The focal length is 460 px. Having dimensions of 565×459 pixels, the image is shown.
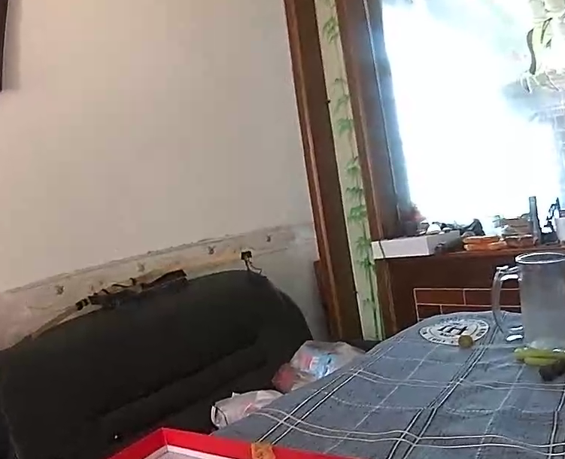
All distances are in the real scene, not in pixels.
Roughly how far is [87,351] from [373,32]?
4.777ft

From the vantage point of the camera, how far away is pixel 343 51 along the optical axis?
64.14 inches

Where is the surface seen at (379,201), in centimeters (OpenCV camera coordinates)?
(33.2, -10.2, 159.1)

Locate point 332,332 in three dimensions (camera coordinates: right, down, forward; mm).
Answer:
(196, 409, 1811)

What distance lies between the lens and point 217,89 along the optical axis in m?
1.712

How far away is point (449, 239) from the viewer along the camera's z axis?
136.1 centimetres

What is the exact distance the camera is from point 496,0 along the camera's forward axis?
133.1 centimetres

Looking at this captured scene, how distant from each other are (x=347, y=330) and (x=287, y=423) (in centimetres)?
131.3

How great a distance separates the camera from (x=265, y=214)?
73.22 inches

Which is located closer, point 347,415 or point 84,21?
point 347,415

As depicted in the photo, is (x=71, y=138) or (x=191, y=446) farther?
(x=71, y=138)

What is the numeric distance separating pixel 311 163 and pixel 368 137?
0.814ft

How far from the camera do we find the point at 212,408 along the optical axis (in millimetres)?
1158

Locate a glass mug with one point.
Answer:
(542, 299)

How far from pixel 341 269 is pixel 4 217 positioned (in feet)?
3.989

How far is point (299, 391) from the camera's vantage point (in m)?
0.590

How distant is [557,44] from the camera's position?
120.9cm
